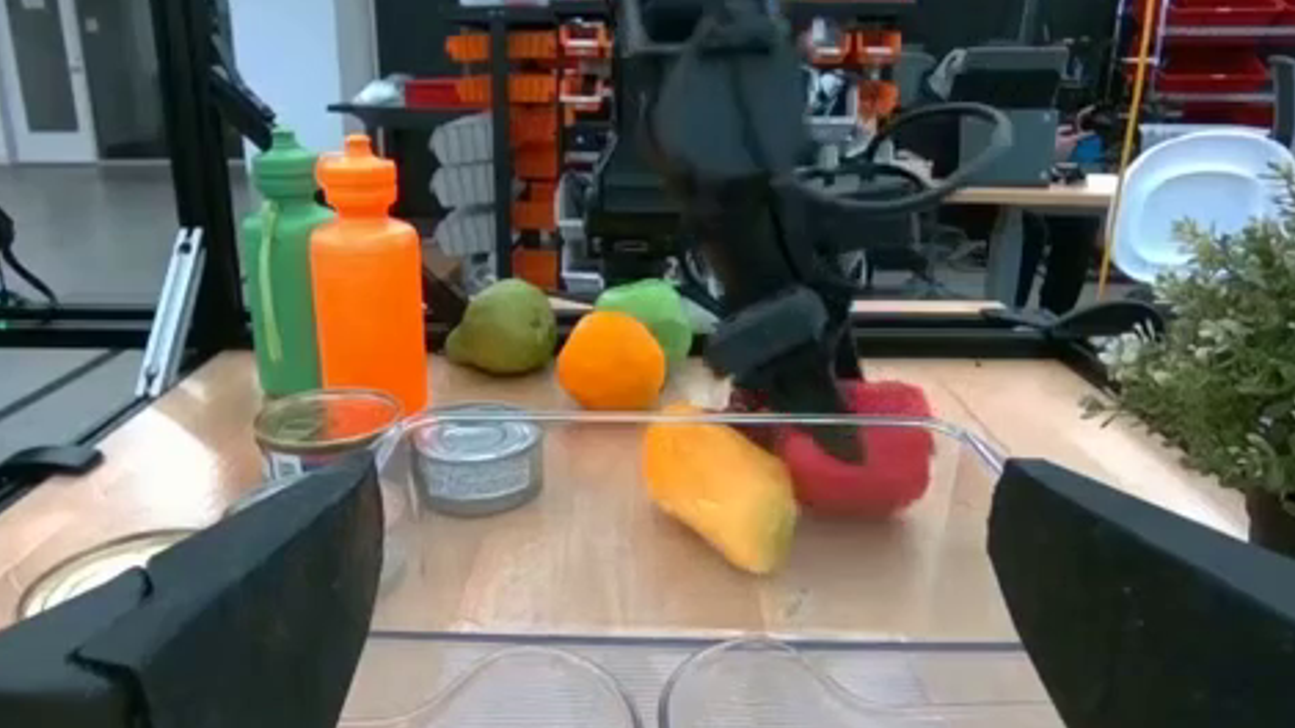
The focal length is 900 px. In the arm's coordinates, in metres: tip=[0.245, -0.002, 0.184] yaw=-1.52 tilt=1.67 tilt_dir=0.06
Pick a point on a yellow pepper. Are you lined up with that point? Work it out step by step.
Yellow pepper: at (717, 492)
Going straight down, the gripper lands: below the picture
Error right in the picture ≈ 0.049 m
Error up in the picture ≈ 0.315 m
Picture right, in the arm's axes = (cos(yaw), sin(yaw)) = (cos(-1.52), sin(-1.52)) = (0.051, -0.999)
Picture up, in the arm's axes = (-sin(yaw), cos(yaw)) = (0.999, 0.051)
Move = error right × picture right + error up × picture up = 0.049 × (0.051, -0.999) + 0.315 × (0.999, 0.051) = (0.317, -0.033) m
Goal = tip + move = (0.245, -0.002) + (0.317, -0.033) = (0.562, -0.035) m
Length of the move = √(0.317² + (-0.033)²) = 0.319 m
Lined up (within 0.02 m)? 0.319 ≥ 0.02, so no
